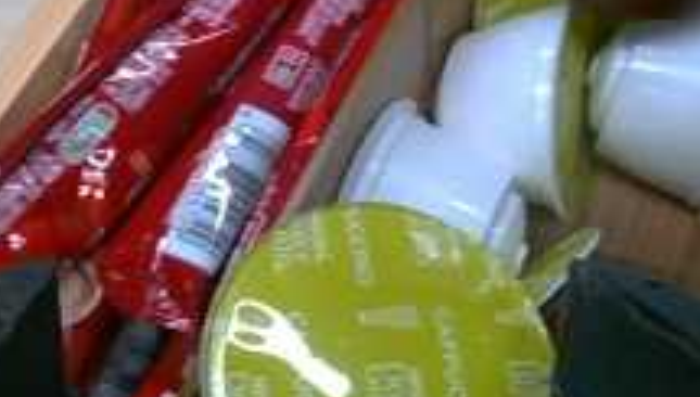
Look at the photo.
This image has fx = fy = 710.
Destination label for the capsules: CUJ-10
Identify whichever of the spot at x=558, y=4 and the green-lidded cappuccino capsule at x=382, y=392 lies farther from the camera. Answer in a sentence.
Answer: The spot at x=558, y=4 lies farther out.
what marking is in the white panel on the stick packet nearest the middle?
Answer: a barcode of black lines
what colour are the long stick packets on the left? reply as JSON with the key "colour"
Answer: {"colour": "red"}
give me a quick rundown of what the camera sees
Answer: A wooden tray with a divider holds long shiny stick packets on one side and coffee capsules on the other. One capsule faces the camera lid-up, and others lie on their sides behind it. Dark gripper fingers show at the lower left and right edges.
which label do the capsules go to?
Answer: The capsules go to CUJ-10.
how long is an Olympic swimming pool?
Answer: 50 metres
